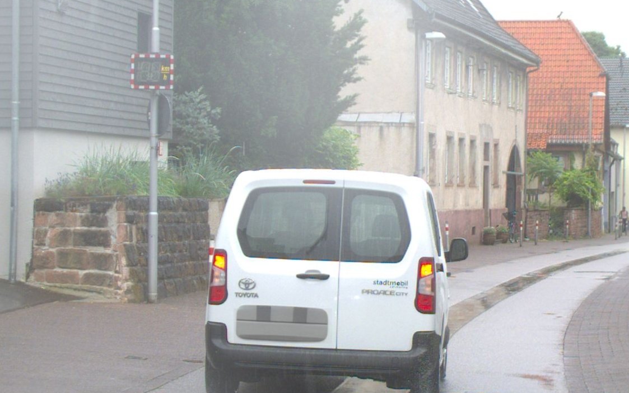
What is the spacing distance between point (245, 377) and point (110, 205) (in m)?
12.8

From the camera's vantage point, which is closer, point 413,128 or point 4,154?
point 4,154

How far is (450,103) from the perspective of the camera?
58289mm

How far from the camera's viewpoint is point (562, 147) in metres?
79.8

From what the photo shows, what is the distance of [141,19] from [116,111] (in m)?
1.91

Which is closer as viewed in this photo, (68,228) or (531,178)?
(68,228)

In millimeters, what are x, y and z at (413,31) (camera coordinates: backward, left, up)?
(-56091, -2888, 4789)

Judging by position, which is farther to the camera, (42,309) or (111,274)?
(111,274)

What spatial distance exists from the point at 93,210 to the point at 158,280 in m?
1.31

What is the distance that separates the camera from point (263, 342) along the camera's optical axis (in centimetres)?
1382

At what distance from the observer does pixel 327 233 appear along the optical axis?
45.3 feet

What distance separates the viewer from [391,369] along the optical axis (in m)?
13.7

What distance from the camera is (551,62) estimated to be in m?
76.1

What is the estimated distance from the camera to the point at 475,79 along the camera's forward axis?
62.9 metres

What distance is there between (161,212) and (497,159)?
40.1 metres

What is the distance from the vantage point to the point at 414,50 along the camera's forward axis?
5612cm

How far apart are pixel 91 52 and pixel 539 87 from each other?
161 ft

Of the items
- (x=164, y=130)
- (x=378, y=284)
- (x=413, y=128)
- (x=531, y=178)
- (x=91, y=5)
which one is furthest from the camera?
(x=531, y=178)

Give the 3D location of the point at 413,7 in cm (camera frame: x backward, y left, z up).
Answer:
(-5612, -288, 547)

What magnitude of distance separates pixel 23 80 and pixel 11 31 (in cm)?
70

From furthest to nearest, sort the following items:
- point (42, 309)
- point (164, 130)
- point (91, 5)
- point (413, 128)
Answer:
point (413, 128)
point (164, 130)
point (91, 5)
point (42, 309)

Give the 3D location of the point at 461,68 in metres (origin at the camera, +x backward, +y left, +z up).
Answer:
(-60.00, -4.59, 3.97)

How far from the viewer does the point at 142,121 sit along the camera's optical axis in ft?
100
